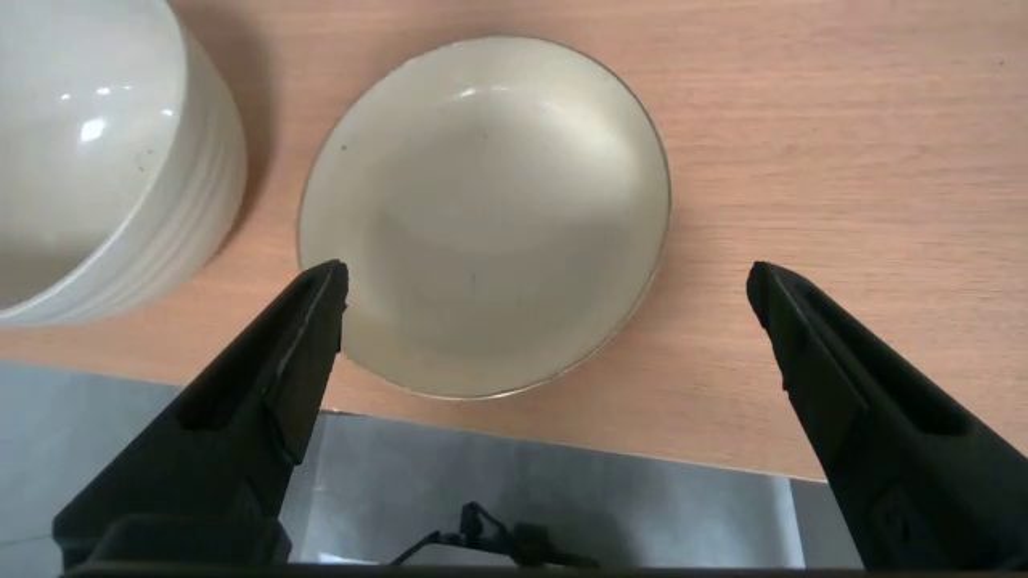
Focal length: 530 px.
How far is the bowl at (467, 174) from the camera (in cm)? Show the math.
True size: about 14.9 cm
Edge pixels: (411, 62), (564, 369)
Apparent size = sqrt((564 - 411)^2 + (369 - 62)^2) = 343 px
Distance from the camera = focal length * true size / apparent size = 530 * 14.9 / 343 = 23.0 cm
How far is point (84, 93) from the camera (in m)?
0.247
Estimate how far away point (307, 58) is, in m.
0.284
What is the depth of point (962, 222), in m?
0.186
